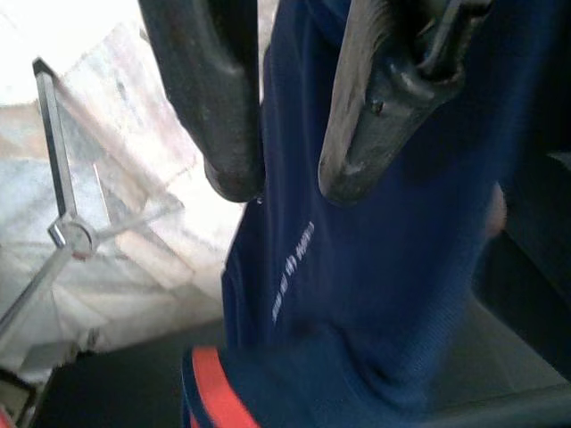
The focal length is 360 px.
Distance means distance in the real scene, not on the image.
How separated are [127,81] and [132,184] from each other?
26.0 cm

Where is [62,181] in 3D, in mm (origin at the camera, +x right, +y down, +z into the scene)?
(-394, -66, 622)

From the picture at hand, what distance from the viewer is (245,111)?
61 mm

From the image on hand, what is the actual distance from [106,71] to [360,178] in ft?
2.584

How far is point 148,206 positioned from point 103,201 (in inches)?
4.41

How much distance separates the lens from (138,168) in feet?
2.823

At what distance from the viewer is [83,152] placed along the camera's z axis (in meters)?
0.822

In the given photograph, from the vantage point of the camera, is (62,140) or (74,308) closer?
(62,140)

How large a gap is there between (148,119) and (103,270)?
567 millimetres

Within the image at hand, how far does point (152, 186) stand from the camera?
2.936ft

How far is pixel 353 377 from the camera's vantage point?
9.8 centimetres

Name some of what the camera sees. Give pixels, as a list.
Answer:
- red band (219,390)

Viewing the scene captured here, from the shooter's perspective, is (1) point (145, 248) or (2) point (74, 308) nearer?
(1) point (145, 248)

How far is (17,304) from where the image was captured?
487mm

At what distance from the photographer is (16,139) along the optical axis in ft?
2.608

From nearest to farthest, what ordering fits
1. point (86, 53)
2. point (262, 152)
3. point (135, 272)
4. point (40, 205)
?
1. point (262, 152)
2. point (86, 53)
3. point (40, 205)
4. point (135, 272)

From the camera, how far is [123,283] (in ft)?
3.744

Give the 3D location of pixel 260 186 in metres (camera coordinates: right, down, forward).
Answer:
(-0.006, -0.008, 0.089)
